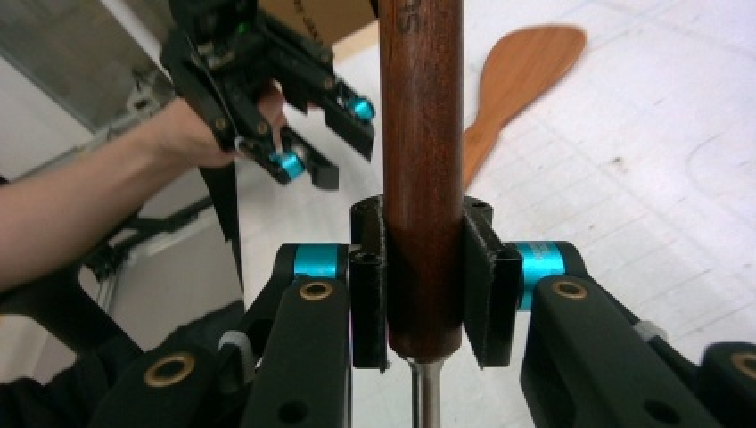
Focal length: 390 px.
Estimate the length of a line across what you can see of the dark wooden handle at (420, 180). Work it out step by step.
Physical size ~ 1.7 cm
Edges: (383, 181), (460, 180)
Apparent size = sqrt((460 - 383)**2 + (181 - 180)**2) = 77 px
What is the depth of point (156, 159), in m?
0.314
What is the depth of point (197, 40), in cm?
22.1
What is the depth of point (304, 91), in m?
0.246
